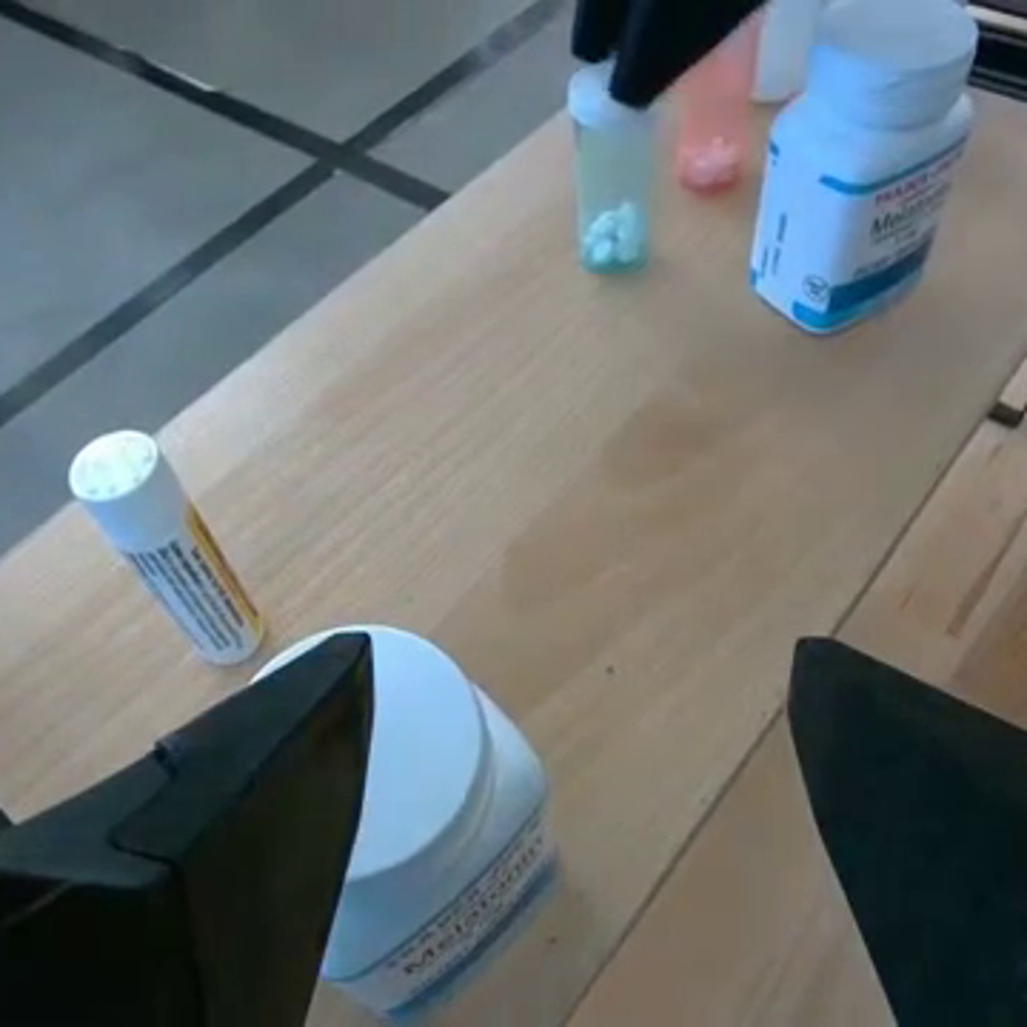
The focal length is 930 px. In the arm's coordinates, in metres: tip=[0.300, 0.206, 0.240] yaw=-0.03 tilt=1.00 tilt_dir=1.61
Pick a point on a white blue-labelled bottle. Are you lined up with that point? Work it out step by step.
White blue-labelled bottle: at (426, 828)
Spot straight below the gripper: (615, 916)
Gap right in the image ≈ -0.025 m
Gap up in the image ≈ -0.009 m, ignoring height (the point only appears above the landing spot because of the viewpoint)
Image right, in the arm's axes = (cos(yaw), sin(yaw)) = (cos(-0.03), sin(-0.03)) = (1.000, -0.030)
Image up, in the arm's axes = (-sin(yaw), cos(yaw)) = (0.030, 1.000)
Move = gap right * image right + gap up * image up = -0.025 * (1.000, -0.030) + (-0.009) * (0.030, 1.000) = (-0.025, -0.008) m
Goal = tip + move = (0.300, 0.206) + (-0.025, -0.008) = (0.275, 0.198) m
Distance to move = sqrt((-0.025)^2 + (-0.008)^2) = 0.026 m
Lined up (within 0.02 m)? 0.026 >= 0.02, so no
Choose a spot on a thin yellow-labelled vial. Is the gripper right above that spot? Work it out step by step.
Thin yellow-labelled vial: at (169, 549)
Spot straight below the gripper: (615, 916)
Gap right in the image ≈ -0.089 m
Gap up in the image ≈ 0.061 m
Image right, in the arm's axes = (cos(yaw), sin(yaw)) = (cos(-0.03), sin(-0.03)) = (1.000, -0.030)
Image up, in the arm's axes = (-sin(yaw), cos(yaw)) = (0.030, 1.000)
Move = gap right * image right + gap up * image up = -0.089 * (1.000, -0.030) + 0.061 * (0.030, 1.000) = (-0.087, 0.064) m
Goal = tip + move = (0.300, 0.206) + (-0.087, 0.064) = (0.213, 0.270) m
Distance to move = sqrt((-0.087)^2 + 0.064^2) = 0.108 m
Lined up (within 0.02 m)? 0.108 >= 0.02, so no
